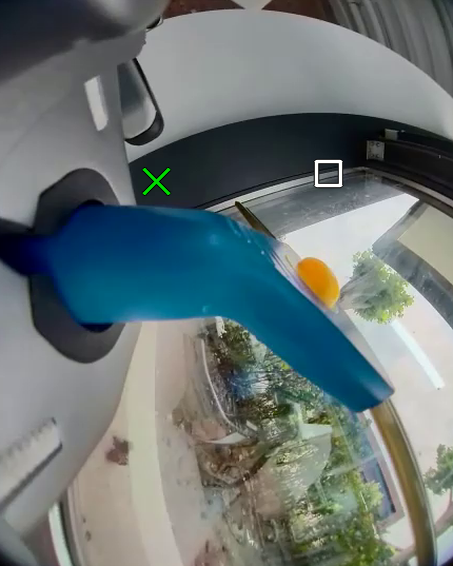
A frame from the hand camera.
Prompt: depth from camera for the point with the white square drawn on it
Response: 24.9 cm.

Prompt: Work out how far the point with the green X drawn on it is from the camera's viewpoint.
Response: 21.7 cm.

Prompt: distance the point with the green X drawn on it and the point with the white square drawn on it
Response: 32.5 cm.

